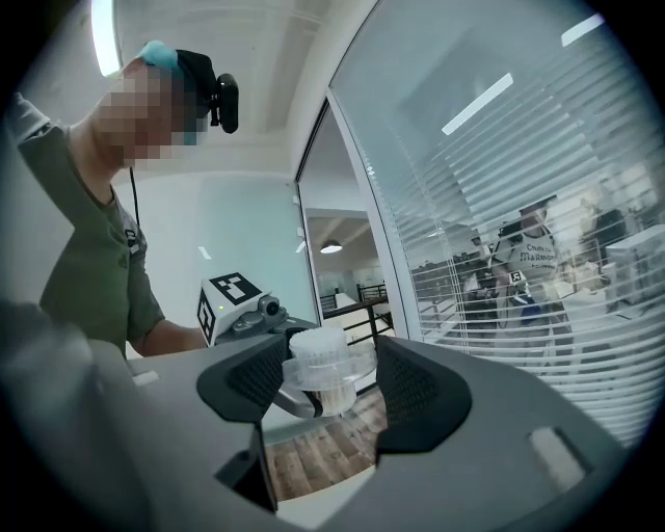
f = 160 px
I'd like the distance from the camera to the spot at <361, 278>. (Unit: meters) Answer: 3.812 m
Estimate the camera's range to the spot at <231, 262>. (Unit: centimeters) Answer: 109.2 cm
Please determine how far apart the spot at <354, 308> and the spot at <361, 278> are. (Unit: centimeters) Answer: 213.8 cm
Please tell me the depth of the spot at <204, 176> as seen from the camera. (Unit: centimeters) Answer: 110.7 cm
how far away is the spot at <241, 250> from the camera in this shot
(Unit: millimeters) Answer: 1145 mm
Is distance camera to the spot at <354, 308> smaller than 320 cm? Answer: yep
